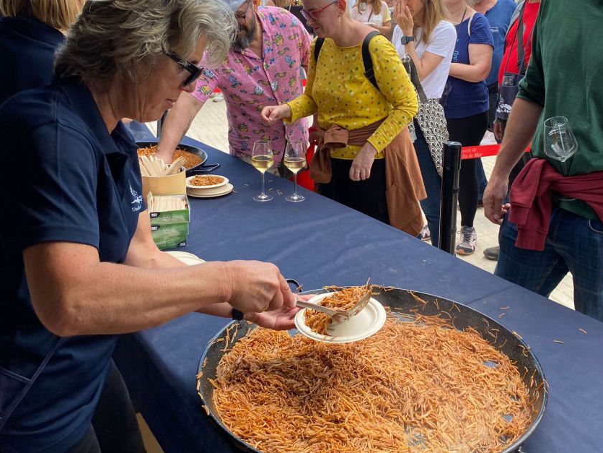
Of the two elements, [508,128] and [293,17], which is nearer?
[508,128]

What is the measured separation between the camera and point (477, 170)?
506cm

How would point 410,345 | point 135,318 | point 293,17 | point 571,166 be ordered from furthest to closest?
point 293,17 → point 571,166 → point 410,345 → point 135,318

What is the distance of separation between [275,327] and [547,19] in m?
1.45

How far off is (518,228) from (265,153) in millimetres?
1129

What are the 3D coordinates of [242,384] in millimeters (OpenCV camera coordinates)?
(-129, 350, 1282)

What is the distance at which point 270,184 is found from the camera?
289cm

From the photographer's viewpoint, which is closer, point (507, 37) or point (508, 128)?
point (508, 128)

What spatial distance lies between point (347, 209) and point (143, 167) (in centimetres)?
89

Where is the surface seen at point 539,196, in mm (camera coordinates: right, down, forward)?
(818, -104, 1917)

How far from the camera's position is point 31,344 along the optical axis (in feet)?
3.81

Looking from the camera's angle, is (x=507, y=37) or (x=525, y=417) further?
(x=507, y=37)

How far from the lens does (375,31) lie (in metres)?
2.75

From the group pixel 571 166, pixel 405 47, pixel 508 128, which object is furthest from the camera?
pixel 405 47

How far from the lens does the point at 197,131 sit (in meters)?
8.27

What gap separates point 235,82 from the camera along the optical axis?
309 centimetres

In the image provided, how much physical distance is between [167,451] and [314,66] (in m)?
2.13

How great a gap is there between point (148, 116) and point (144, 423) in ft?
4.14

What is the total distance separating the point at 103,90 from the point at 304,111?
1868 millimetres

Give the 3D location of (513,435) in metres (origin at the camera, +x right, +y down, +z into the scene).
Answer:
(0.41, 0.40, 1.08)

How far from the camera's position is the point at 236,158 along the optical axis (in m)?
3.37

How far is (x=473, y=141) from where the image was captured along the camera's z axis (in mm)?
4513

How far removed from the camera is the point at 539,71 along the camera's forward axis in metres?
2.07
